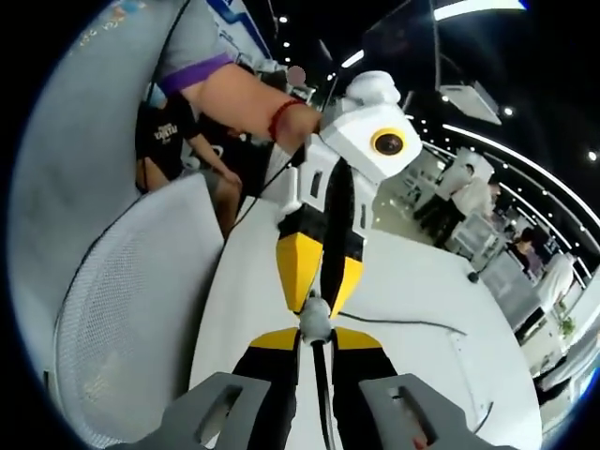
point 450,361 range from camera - 31.5 cm
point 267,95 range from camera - 22.9 cm
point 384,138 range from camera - 13.1 cm
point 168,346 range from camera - 19.5 cm
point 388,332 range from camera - 35.7 cm
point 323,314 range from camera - 11.5 cm
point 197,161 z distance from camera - 107.7 cm
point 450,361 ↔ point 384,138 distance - 51.4 cm
